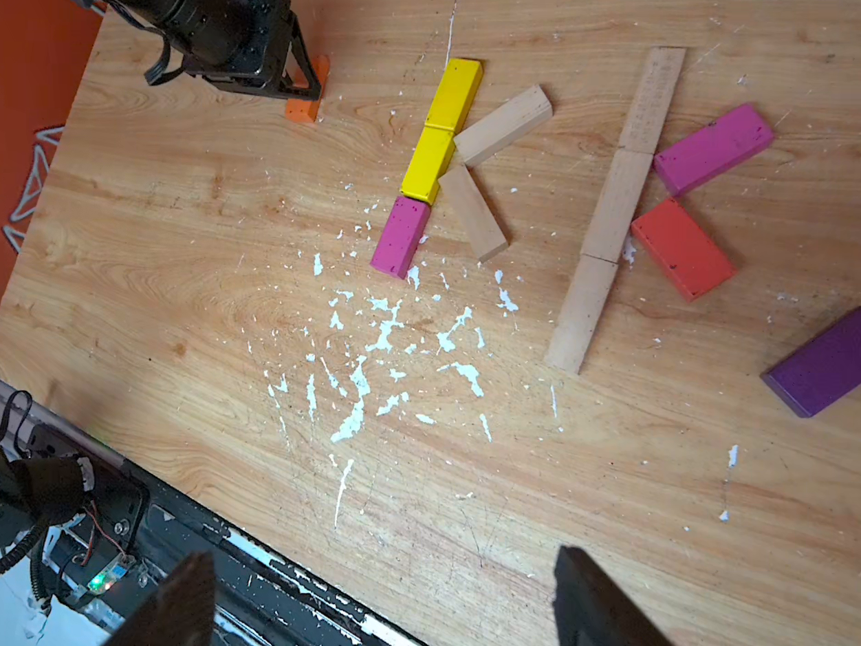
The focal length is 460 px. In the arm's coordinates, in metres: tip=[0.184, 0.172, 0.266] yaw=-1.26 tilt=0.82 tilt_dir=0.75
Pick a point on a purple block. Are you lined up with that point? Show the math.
Purple block: pixel (834, 360)
Spot straight below the gripper: (542, 484)
Gap right in the image ~ 0.164 m
Gap up in the image ~ 0.069 m
Image right, in the arm's axes = (cos(yaw), sin(yaw)) = (cos(-1.26), sin(-1.26)) = (0.306, -0.952)
Image up, in the arm's axes = (-sin(yaw), cos(yaw)) = (0.952, 0.306)
Move = gap right * image right + gap up * image up = 0.164 * (0.306, -0.952) + 0.069 * (0.952, 0.306) = (0.116, -0.135) m
Target = tip + move = (0.184, 0.172) + (0.116, -0.135) = (0.300, 0.037) m
Distance to move = sqrt(0.116**2 + (-0.135)**2) = 0.178 m
Lined up (within 0.02 m)? 0.178 >= 0.02, so no
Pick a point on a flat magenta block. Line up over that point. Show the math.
Flat magenta block: pixel (714, 147)
Spot straight below the gripper: (542, 484)
Gap right in the image ~ 0.125 m
Gap up in the image ~ 0.203 m
Image right, in the arm's axes = (cos(yaw), sin(yaw)) = (cos(-1.26), sin(-1.26)) = (0.306, -0.952)
Image up, in the arm's axes = (-sin(yaw), cos(yaw)) = (0.952, 0.306)
Move = gap right * image right + gap up * image up = 0.125 * (0.306, -0.952) + 0.203 * (0.952, 0.306) = (0.232, -0.057) m
Target = tip + move = (0.184, 0.172) + (0.232, -0.057) = (0.416, 0.115) m
Distance to move = sqrt(0.232**2 + (-0.057)**2) = 0.239 m
Lined up to begin with (within 0.02 m)? 0.239 >= 0.02, so no
